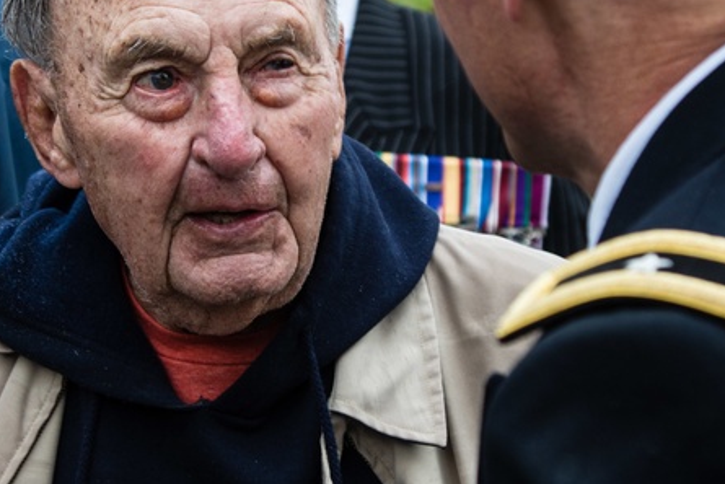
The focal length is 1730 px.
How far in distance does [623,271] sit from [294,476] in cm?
103

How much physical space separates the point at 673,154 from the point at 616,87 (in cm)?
7

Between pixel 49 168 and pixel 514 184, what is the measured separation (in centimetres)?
118

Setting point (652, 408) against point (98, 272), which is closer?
point (652, 408)

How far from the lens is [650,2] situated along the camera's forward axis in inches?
53.8

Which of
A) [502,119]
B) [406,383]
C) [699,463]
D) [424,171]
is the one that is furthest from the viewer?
[424,171]

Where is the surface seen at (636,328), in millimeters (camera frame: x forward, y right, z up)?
(1198, 188, -59)

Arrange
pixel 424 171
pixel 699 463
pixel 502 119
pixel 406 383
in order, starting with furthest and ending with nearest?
pixel 424 171 → pixel 406 383 → pixel 502 119 → pixel 699 463

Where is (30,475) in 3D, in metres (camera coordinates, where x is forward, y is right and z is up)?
(2.21, -0.42, -0.30)

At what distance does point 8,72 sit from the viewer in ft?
8.70

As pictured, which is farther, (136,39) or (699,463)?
(136,39)

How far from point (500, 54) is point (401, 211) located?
0.96m

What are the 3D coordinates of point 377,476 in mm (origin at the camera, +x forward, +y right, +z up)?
(2203, 18, -297)

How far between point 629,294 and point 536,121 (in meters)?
0.29

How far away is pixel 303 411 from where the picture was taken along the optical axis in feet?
7.36

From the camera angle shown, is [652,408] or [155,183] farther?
[155,183]

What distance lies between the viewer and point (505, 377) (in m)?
1.31

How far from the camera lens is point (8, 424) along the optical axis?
2224 mm

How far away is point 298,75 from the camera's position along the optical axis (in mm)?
2345

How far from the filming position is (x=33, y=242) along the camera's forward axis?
7.73 feet

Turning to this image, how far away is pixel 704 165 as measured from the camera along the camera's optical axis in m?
1.38

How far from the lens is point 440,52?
3.56 metres

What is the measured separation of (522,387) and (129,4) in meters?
1.20
